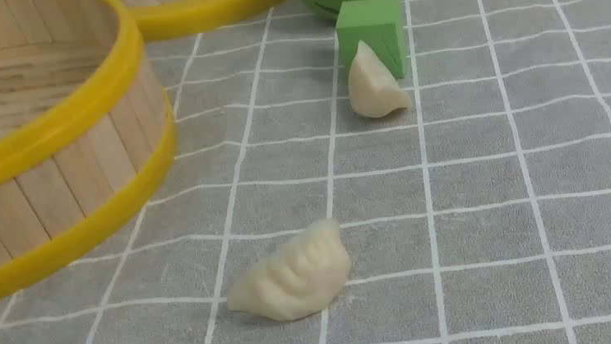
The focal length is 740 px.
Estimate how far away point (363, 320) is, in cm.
30.3
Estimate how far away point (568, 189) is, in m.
0.35
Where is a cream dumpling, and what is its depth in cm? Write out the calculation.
Location: (292, 274)
Endpoints: (247, 314), (345, 248)
Size in the image = √((345 − 247)² + (314 − 248)²) = 118 px
Physical size ≈ 4.8 cm
Distance = focal length × physical size ÷ size in the image = 740 × 4.8 ÷ 118 = 30.1 cm
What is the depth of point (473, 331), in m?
0.29
